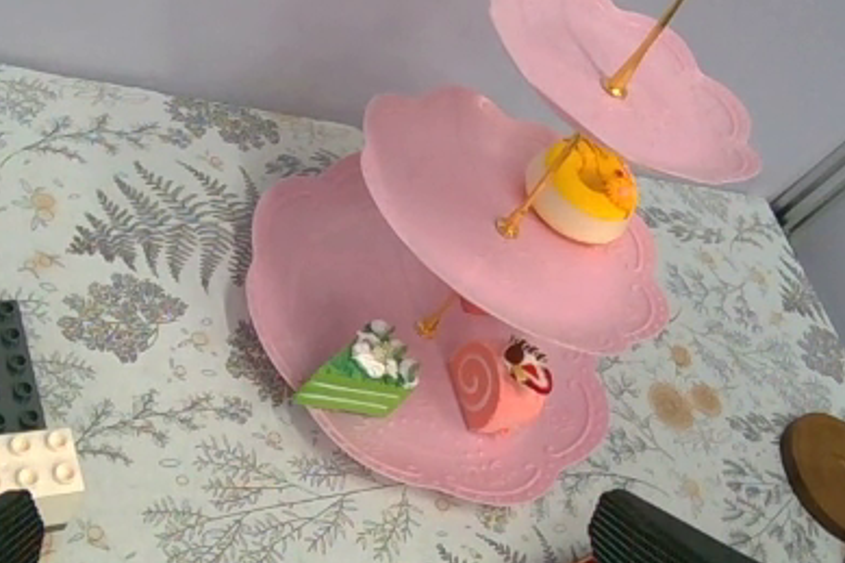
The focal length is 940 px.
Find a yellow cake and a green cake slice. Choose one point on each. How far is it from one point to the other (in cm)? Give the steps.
Yellow cake: pixel (587, 194), depth ≈ 54.1 cm
Green cake slice: pixel (363, 383), depth ≈ 52.0 cm
Difference in the image plane ≈ 17.0 cm
Depth difference = 54.1 − 52.0 = 2.1 cm
Straight-line distance = √(difference in the image plane² + depth difference²) = √(17.0² + 2.1²) = 17.1 cm
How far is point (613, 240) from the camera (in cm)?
55.9
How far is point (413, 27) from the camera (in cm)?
63.3
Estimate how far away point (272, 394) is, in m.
0.539
